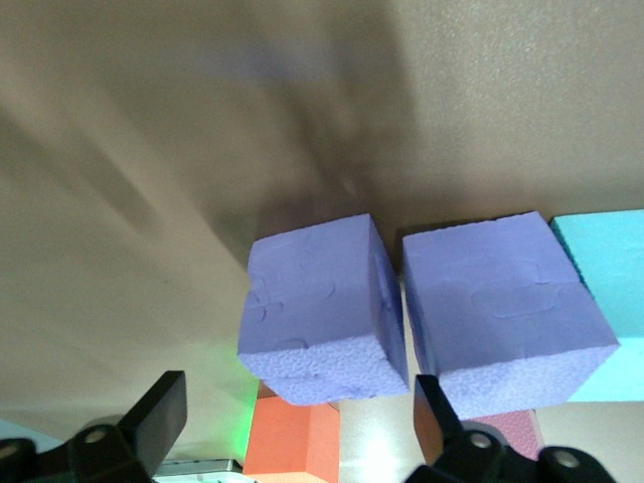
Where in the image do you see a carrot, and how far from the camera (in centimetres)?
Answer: not in view
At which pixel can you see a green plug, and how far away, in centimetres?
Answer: can't see any green plug
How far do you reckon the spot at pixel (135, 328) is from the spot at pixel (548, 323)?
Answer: approximately 23.9 cm
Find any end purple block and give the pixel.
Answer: (322, 307)
